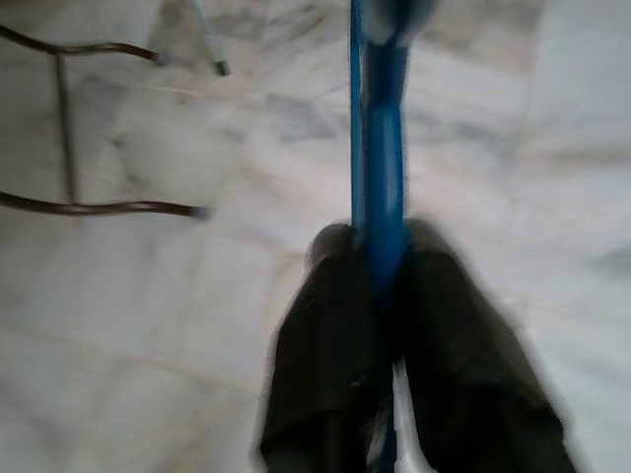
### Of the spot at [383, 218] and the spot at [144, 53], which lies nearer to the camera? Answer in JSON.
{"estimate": "spot at [383, 218]"}

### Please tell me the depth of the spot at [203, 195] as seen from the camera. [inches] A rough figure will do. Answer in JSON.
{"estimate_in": 32}

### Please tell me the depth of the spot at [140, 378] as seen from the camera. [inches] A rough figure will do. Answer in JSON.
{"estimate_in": 29}

